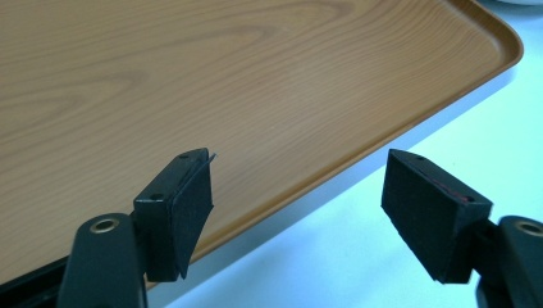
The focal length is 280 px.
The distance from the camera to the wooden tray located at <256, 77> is 18.9 cm.
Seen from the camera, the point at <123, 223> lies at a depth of 6.6 cm.
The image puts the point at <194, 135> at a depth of 16.4 cm.
